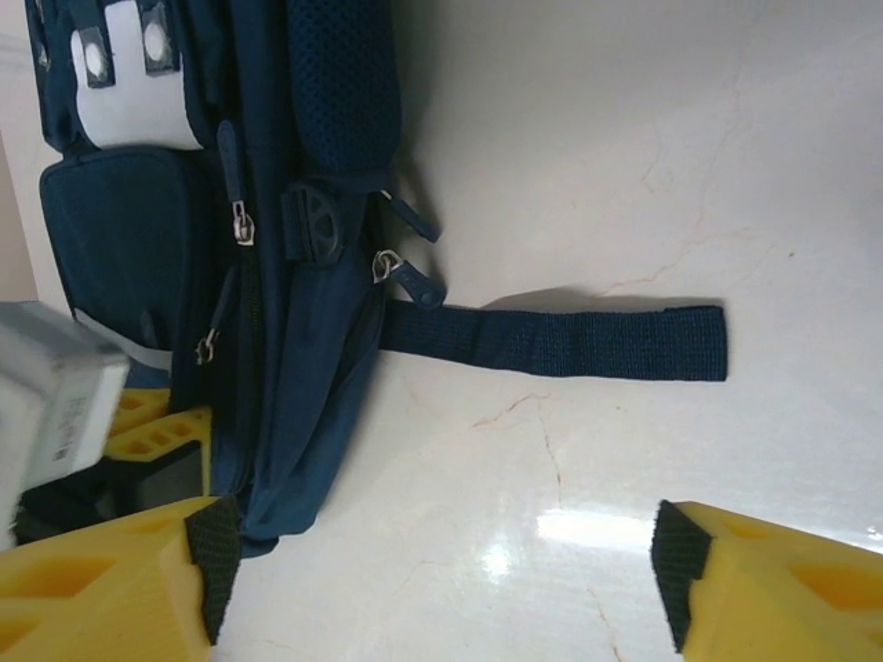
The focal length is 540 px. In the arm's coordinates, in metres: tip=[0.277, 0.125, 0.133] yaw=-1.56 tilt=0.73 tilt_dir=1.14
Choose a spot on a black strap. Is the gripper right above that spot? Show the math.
Black strap: pixel (552, 341)
Spot straight below the gripper: (665, 382)
Offset right in the picture: about -0.042 m
Offset up in the picture: about 0.009 m
Picture right, in the arm's axes = (cos(yaw), sin(yaw)) = (cos(-1.56), sin(-1.56)) = (0.011, -1.000)
Picture up, in the arm's axes = (-sin(yaw), cos(yaw)) = (1.000, 0.011)
Move = offset right * picture right + offset up * picture up = -0.042 * (0.011, -1.000) + 0.009 * (1.000, 0.011) = (0.009, 0.042) m
Target = tip + move = (0.277, 0.125) + (0.009, 0.042) = (0.286, 0.167) m
Length of the move = sqrt(0.009^2 + 0.042^2) = 0.043 m
Lined up (within 0.02 m)? 0.043 >= 0.02, so no
